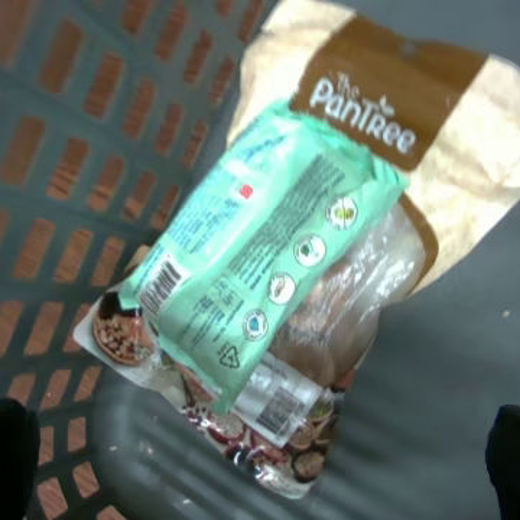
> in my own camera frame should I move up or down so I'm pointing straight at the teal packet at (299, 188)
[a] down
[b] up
b
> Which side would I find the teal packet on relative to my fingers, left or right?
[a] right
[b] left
a
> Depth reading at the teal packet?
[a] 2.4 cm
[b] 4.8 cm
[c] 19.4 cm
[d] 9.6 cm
c
